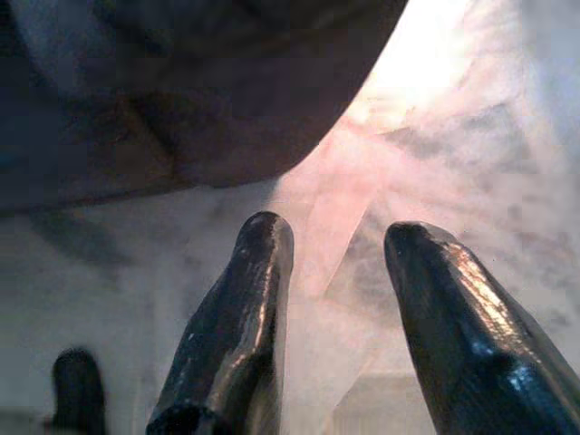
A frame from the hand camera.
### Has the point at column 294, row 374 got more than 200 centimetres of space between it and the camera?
no

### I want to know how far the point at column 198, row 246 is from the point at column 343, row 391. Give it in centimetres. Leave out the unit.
35.6

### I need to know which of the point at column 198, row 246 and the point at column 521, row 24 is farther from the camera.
point at column 521, row 24

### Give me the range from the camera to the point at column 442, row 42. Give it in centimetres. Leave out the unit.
79.5

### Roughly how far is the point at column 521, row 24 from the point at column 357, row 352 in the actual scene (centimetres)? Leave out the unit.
80.1

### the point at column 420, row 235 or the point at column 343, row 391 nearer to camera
point at column 420, row 235

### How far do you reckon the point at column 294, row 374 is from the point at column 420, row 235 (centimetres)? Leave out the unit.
60.3

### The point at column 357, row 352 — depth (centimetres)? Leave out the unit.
63.5

